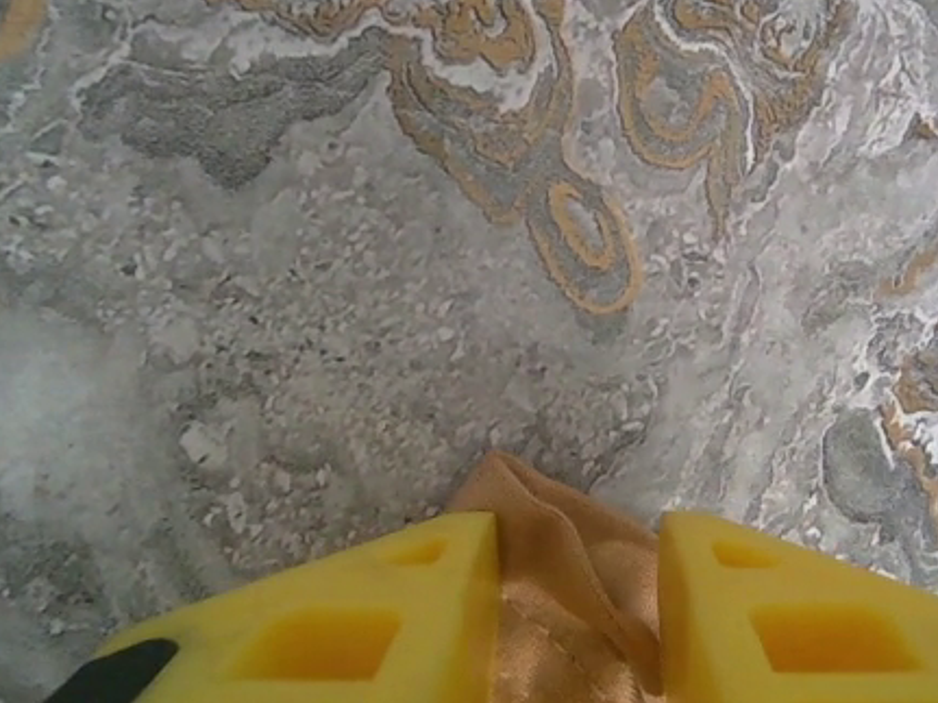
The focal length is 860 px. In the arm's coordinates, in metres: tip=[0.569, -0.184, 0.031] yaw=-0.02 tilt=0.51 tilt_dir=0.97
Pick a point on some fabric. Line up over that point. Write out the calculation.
Fabric: pixel (577, 684)
Where the gripper would land: (577, 559)
Gap right in the image ≈ -0.001 m
Gap up in the image ≈ -0.014 m
Image right, in the arm's axes = (cos(yaw), sin(yaw)) = (cos(-0.02), sin(-0.02)) = (1.000, -0.020)
Image up, in the arm's axes = (-sin(yaw), cos(yaw)) = (0.020, 1.000)
Move = gap right * image right + gap up * image up = -0.001 * (1.000, -0.020) + (-0.014) * (0.020, 1.000) = (-0.001, -0.014) m
Target = tip + move = (0.569, -0.184) + (-0.001, -0.014) = (0.568, -0.198) m
Length of the move = sqrt((-0.001)^2 + (-0.014)^2) = 0.014 m
Lined up before moving (within 0.02 m)? 0.014 < 0.02, so yes
